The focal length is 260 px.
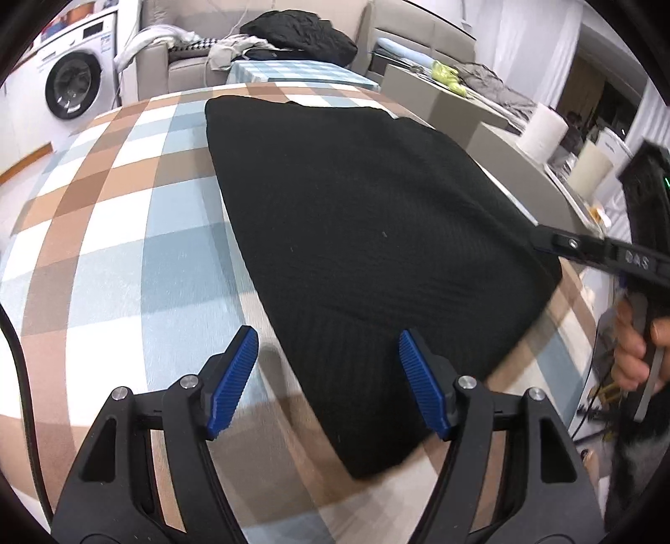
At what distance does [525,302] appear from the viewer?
19.1 centimetres

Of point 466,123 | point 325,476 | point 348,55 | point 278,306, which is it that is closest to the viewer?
point 325,476

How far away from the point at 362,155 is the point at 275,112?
0.513 feet

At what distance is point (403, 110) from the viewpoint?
0.512m

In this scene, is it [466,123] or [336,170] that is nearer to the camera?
[336,170]

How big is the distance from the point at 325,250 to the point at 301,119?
235 mm

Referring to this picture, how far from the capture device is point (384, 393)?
13.5 centimetres

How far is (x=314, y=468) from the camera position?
0.364ft

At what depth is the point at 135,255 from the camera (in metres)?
0.168

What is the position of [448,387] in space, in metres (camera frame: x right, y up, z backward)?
(0.040, -0.041, -0.073)

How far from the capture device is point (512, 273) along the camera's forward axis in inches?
8.24

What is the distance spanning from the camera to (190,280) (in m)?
0.168

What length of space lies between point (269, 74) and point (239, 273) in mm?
1176

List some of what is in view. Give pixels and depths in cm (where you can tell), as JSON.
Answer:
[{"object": "black garment", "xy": [369, 251], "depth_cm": 19.4}, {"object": "washing machine", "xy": [73, 84]}, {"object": "sofa", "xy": [191, 62], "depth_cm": 110.2}]

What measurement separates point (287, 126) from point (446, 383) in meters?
0.329

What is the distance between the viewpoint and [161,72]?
1027 mm

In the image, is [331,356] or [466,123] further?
[466,123]

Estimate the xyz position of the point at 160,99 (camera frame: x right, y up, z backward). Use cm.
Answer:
(-35.2, 34.9, -37.8)
